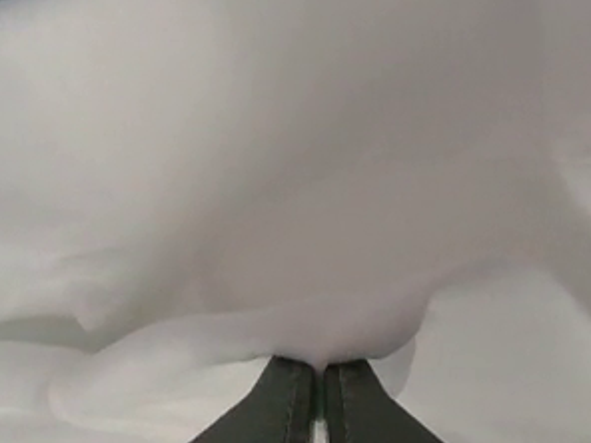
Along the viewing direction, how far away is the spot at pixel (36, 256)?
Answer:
30.4 cm
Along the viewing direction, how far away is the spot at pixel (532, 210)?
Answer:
20.2 cm
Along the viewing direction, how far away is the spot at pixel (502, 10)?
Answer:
18.5 cm
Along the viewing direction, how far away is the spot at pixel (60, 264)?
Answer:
30.0 cm
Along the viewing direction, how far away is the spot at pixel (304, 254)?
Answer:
24.1 cm
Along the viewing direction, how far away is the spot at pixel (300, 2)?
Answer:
19.8 cm
